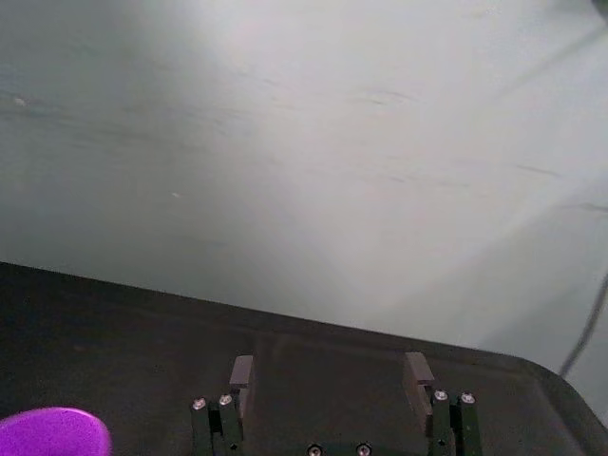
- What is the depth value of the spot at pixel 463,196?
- 68.2 centimetres
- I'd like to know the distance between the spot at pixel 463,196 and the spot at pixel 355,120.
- 24.0 centimetres
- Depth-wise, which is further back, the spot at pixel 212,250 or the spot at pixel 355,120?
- The spot at pixel 212,250
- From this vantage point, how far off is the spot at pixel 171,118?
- 70.0 centimetres
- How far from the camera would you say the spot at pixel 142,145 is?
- 72.4 centimetres
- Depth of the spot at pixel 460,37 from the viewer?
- 60.1 centimetres
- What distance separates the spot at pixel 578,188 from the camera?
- 65.5 centimetres
